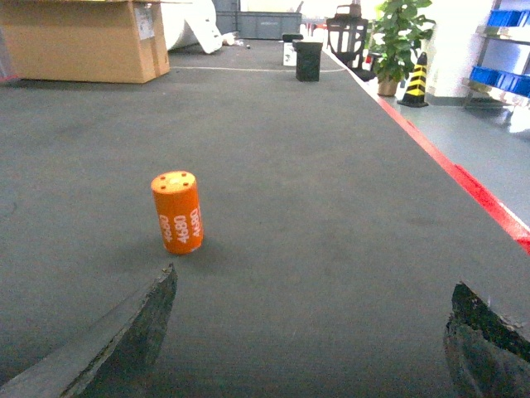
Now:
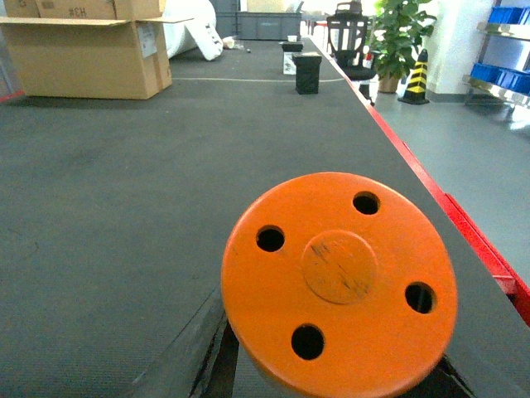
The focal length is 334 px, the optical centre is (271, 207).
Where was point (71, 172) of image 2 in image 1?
[59, 142]
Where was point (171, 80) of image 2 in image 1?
[168, 68]
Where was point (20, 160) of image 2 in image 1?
[6, 131]
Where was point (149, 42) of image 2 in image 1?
[146, 25]
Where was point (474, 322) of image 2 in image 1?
[496, 280]
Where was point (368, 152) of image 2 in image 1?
[371, 130]
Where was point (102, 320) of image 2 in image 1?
[80, 274]
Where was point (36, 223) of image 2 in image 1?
[17, 185]
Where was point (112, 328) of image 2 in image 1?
[91, 282]
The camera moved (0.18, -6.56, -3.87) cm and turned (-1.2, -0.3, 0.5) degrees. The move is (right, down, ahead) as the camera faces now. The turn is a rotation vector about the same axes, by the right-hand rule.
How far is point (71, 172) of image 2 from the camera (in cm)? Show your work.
In image 1: (59, 142)
Lens distortion: small
With the camera's turn undone = (59, 142) rotated by (1.2, 0.3, -0.5) degrees = (60, 137)
Shift in y = 137 - 172 = -35 px
Pixels from centre = 137 - 207 = -70 px
Depth = (focal length * move down - pixels from centre * move ahead) / shift = (334 * (-6.56) - (-70) * (-3.87)) / (-35) = (-2191.04 - 270.9) / (-35) = -2461.94 / (-35) = 70.3 cm
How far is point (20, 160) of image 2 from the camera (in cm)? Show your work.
In image 1: (6, 131)
Lens distortion: small
With the camera's turn undone = (6, 131) rotated by (1.2, 0.3, -0.5) degrees = (7, 126)
Shift in y = 126 - 160 = -34 px
Pixels from centre = 126 - 207 = -81 px
Depth = (focal length * move down - pixels from centre * move ahead) / shift = (334 * (-6.56) - (-81) * (-3.87)) / (-34) = (-2191.04 - 313.47) / (-34) = -2504.51 / (-34) = 73.7 cm
